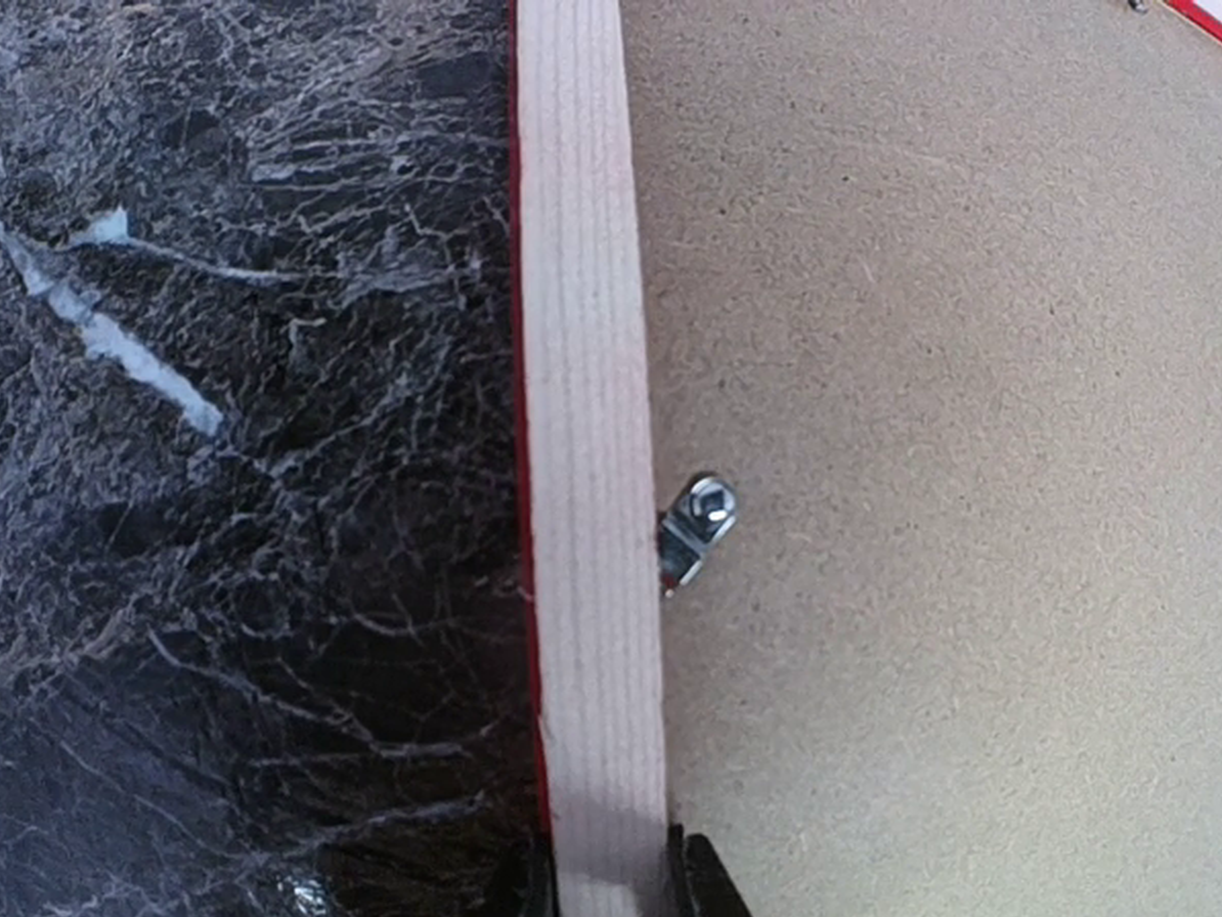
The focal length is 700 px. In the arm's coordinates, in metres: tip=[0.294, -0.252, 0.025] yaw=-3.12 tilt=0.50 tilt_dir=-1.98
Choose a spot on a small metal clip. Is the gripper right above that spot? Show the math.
Small metal clip: at (701, 516)
Spot straight below the gripper: (599, 844)
Error right in the picture ≈ 0.015 m
Error up in the picture ≈ 0.051 m
Picture right, in the arm's axes = (cos(yaw), sin(yaw)) = (cos(-3.12), sin(-3.12)) = (-1.000, -0.022)
Picture up, in the arm's axes = (-sin(yaw), cos(yaw)) = (0.022, -1.000)
Move = error right · picture right + error up · picture up = 0.015 · (-1.000, -0.022) + 0.051 · (0.022, -1.000) = (-0.014, -0.051) m
Goal = tip + move = (0.294, -0.252) + (-0.014, -0.051) = (0.280, -0.303) m
Distance to move = √((-0.014)² + (-0.051)²) = 0.053 m
Lined up (within 0.02 m)? 0.053 ≥ 0.02, so no
